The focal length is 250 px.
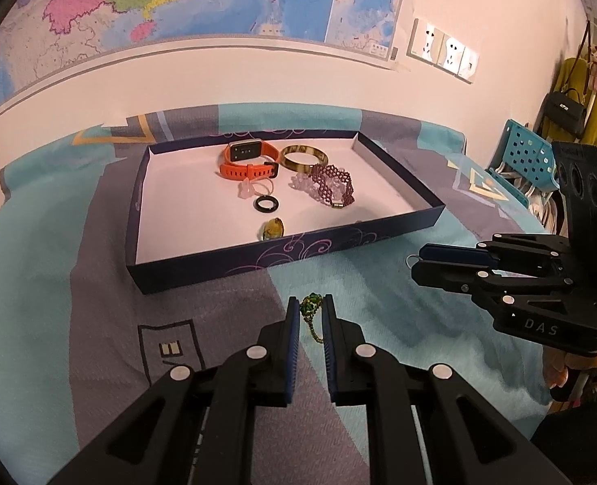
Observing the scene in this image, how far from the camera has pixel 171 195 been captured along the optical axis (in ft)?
0.741

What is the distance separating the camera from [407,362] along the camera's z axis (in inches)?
5.74

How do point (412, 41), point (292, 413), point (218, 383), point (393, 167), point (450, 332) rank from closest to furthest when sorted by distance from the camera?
point (218, 383)
point (292, 413)
point (450, 332)
point (393, 167)
point (412, 41)

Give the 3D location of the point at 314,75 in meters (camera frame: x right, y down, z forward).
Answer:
(0.024, -0.274, 0.343)

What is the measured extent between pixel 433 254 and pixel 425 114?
478mm

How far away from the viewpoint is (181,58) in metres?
0.251

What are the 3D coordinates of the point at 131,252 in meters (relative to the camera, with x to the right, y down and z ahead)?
(-0.116, 0.007, 0.144)

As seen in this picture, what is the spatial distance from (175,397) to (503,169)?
1062 millimetres

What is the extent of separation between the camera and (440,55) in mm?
353

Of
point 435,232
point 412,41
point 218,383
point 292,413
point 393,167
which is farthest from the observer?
point 412,41

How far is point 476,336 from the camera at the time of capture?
6.41 inches

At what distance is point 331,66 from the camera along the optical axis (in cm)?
33.7

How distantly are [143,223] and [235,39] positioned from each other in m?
0.282

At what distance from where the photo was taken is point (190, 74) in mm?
275

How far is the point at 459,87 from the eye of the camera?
434 mm

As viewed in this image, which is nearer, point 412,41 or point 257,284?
point 257,284

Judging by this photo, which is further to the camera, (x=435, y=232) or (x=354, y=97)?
(x=354, y=97)

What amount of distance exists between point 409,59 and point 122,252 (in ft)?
1.808

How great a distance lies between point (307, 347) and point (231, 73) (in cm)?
36.5

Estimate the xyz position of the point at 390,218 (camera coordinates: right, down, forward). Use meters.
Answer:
(0.079, -0.021, 0.204)

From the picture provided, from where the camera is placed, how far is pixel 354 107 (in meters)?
0.409

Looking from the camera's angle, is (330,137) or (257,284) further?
(330,137)

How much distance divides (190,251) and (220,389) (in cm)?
14.2
